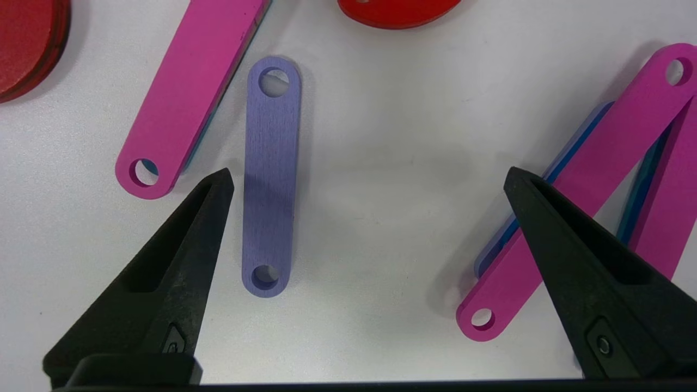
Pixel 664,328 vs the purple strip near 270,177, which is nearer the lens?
Pixel 664,328
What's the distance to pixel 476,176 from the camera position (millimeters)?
About 138 millimeters
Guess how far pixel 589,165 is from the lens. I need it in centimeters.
About 12.8 centimeters
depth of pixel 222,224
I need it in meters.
About 0.112 meters
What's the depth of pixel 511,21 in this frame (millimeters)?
About 128 millimeters
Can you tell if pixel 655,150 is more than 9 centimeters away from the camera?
Yes
